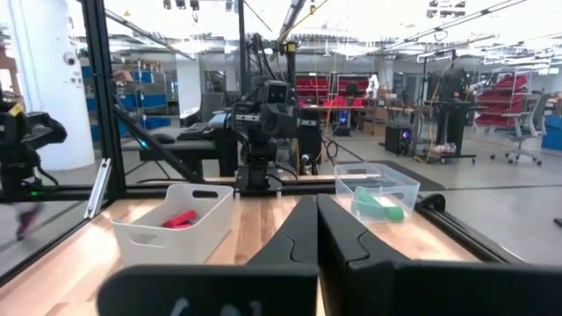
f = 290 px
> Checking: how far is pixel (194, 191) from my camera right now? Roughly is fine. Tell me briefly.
Pixel (194, 191) sits about 59 cm away.
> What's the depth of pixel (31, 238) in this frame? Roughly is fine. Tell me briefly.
The depth is 53 cm.
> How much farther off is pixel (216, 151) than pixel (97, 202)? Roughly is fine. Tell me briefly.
Around 51 cm, I think.
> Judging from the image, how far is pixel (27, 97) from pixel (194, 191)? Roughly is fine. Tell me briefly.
Just about 385 cm.
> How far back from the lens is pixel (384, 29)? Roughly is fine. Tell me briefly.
Approximately 453 cm.
